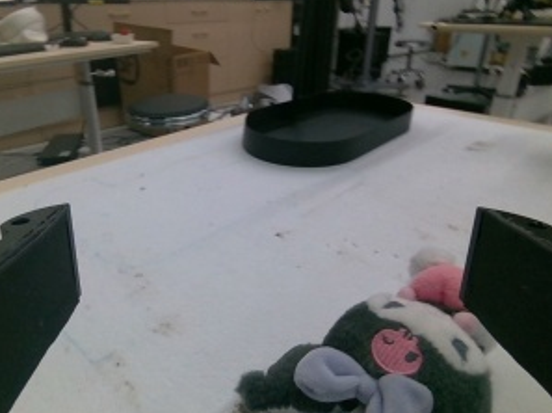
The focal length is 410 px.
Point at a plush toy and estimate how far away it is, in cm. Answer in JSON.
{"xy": [396, 367], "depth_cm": 15.2}
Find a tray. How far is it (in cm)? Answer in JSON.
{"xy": [315, 131], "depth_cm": 56.9}
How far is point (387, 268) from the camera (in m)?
0.284
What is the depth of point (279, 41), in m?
3.445
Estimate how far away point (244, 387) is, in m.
0.175
